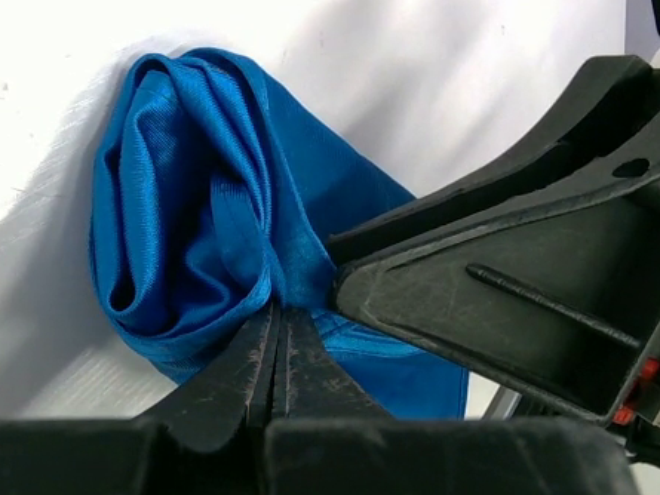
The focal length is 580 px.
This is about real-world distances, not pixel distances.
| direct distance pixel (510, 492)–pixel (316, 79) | 19.0 cm |
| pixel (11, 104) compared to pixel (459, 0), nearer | pixel (11, 104) |
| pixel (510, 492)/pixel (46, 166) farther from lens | pixel (46, 166) |
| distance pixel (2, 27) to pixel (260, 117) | 6.2 cm |
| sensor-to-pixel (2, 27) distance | 12.0 cm |
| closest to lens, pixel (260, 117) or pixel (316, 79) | pixel (260, 117) |
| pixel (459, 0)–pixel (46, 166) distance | 22.3 cm |
